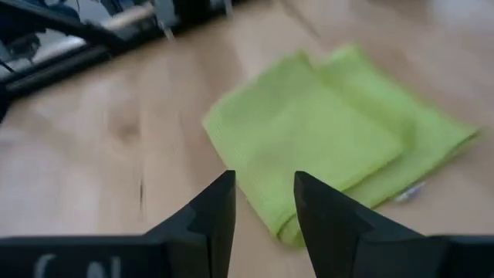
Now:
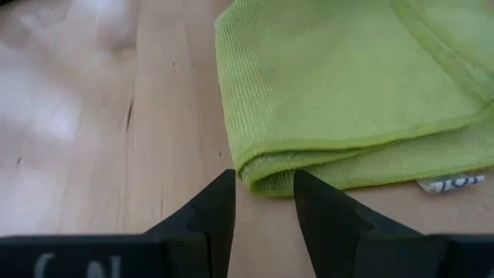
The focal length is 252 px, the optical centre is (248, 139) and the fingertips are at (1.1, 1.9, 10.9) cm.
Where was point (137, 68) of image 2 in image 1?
[142, 151]
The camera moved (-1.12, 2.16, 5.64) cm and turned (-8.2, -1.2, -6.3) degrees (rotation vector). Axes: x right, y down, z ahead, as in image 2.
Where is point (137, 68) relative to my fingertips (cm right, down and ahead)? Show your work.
In image 1: (142, 151)
Lens distortion: small
Corrected for the turn = (142, 151) rotated by (8.2, 1.2, 6.3) degrees = (149, 104)
Parallax in y = 104 - 68 = 36 px
Pixels from centre = 104 - 139 = -35 px
Depth = (focal length * move down - pixels from centre * move ahead) / parallax = (252 * 2.16 - (-35) * 5.64) / 36 = (544.32 - (-197.4)) / 36 = 741.72 / 36 = 20.6 cm
Right of the camera = (x - centre x) * depth / focal length = (137 - 248) * 20.6 / 252 = -9.1 cm
Down from the camera = (y - centre y) * depth / focal length = (68 - 139) * 20.6 / 252 = -5.8 cm
Offset = (right, down, depth) - fingertips = (-9.1, -5.8, 20.6) - (1.1, 1.9, 10.9) = (-10.2, -7.7, 9.7) cm
If I closed now, would that point be between the fingertips? no
